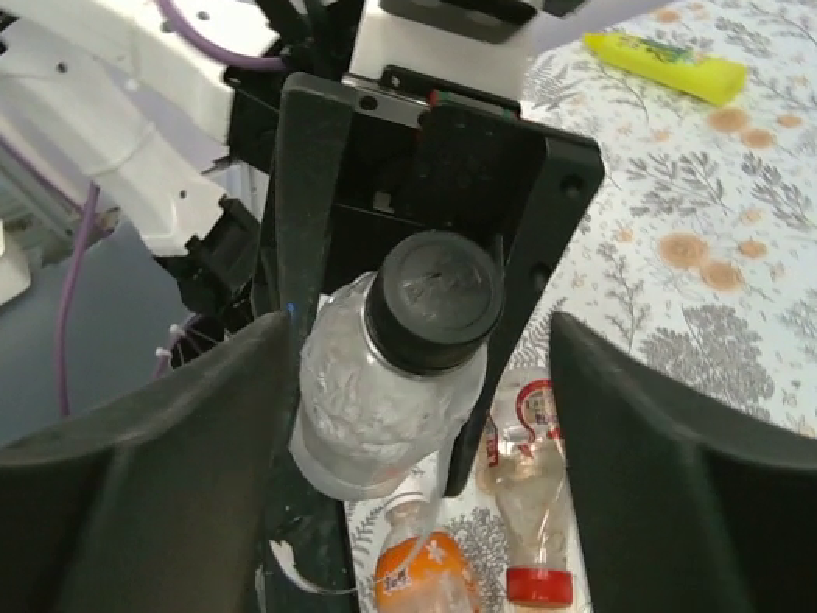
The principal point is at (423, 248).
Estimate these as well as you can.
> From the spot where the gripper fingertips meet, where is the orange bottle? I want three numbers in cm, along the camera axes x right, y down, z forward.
1.1, 17.6, 20.2
